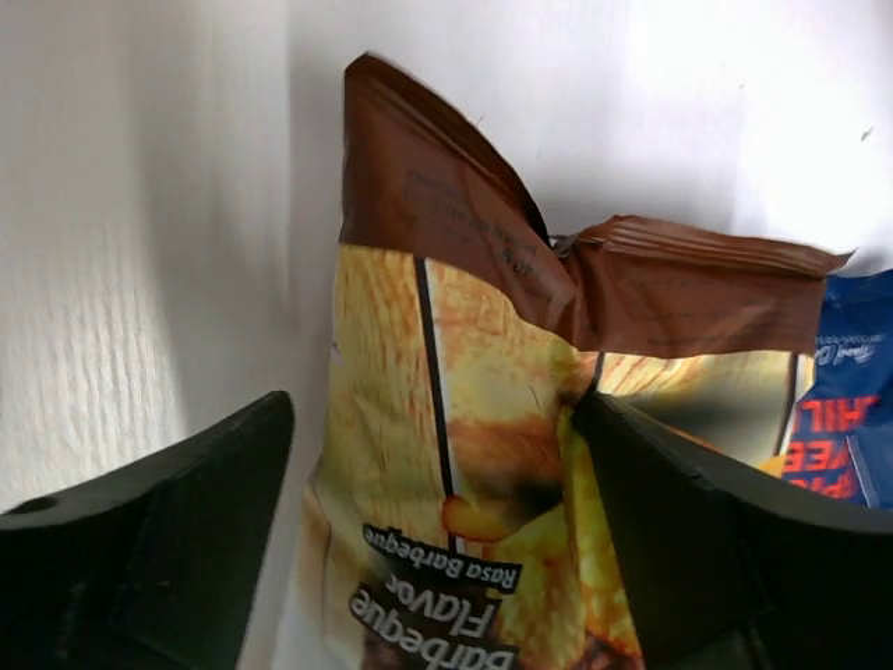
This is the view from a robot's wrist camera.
- What lateral offset do the fingertips have to make up to be aligned with the bag at pixel (456,550)? [centimetres] Leave out the unit. Use signs: + is right.
= 0.4
